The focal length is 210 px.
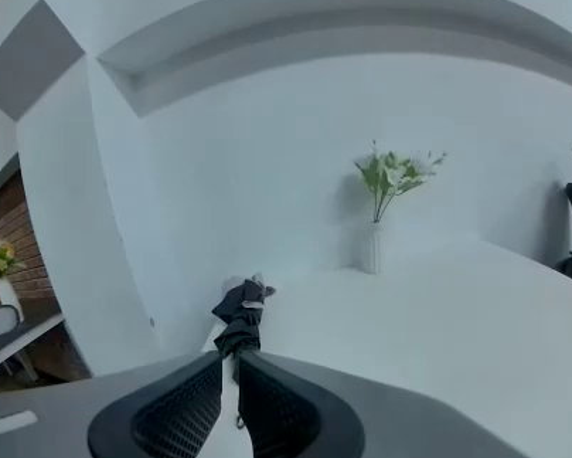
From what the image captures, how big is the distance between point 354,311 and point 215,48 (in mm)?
738

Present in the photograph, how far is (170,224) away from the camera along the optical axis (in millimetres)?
573

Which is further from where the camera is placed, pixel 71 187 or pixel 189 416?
pixel 71 187

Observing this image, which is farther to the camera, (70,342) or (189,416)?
(70,342)

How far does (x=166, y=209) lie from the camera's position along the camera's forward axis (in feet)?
1.856

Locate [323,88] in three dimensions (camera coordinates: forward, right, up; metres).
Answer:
(0.521, 0.110, 0.360)

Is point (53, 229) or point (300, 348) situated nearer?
point (300, 348)

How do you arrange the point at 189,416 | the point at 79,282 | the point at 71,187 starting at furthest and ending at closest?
the point at 79,282 > the point at 71,187 > the point at 189,416

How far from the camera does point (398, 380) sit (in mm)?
232

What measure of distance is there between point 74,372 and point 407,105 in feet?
6.632

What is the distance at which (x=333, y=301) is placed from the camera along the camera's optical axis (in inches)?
17.47

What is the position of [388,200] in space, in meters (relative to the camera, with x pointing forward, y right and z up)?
(0.493, 0.236, 0.066)

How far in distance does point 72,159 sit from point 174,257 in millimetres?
402

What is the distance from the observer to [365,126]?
53.9 centimetres

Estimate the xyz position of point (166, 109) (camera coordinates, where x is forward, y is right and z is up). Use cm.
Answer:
(51.7, -32.5, 35.7)

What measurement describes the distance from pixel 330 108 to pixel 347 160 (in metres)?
0.140

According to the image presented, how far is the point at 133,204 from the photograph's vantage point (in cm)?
45.5

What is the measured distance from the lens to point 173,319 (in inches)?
20.87

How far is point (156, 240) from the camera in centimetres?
52.5

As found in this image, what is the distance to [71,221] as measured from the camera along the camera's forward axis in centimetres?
38.0

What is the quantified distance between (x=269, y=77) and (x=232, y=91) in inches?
4.08

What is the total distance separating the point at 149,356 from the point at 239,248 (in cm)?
40.8

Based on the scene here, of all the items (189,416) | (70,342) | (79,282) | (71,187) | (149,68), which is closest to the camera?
(189,416)
